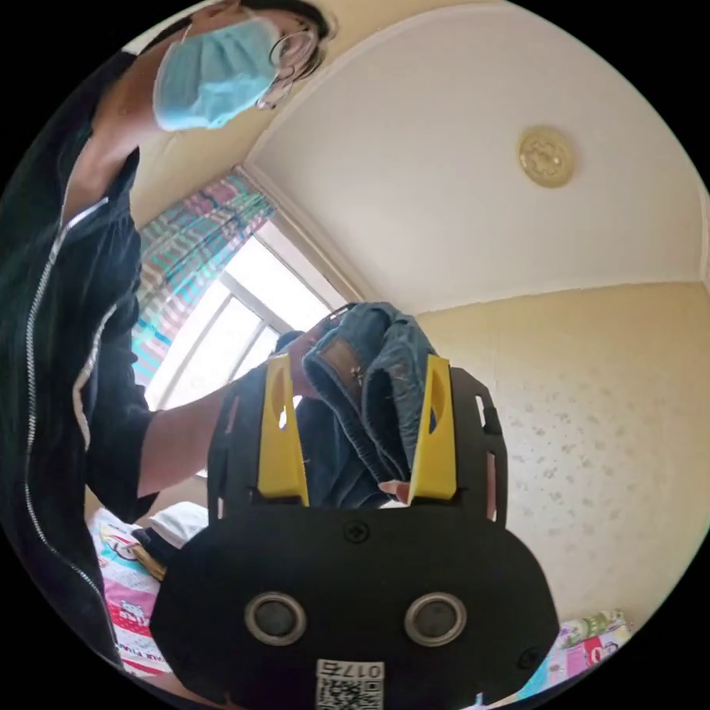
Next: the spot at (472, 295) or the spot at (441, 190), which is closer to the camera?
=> That would be the spot at (441, 190).
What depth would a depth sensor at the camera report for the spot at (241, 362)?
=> That's 1.75 metres.
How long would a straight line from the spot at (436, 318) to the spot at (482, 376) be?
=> Looks like 0.96 metres.
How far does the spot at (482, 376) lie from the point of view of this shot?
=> Roughly 1.68 metres from the viewpoint.
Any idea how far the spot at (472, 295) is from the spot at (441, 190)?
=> Around 1.16 metres, point to point.
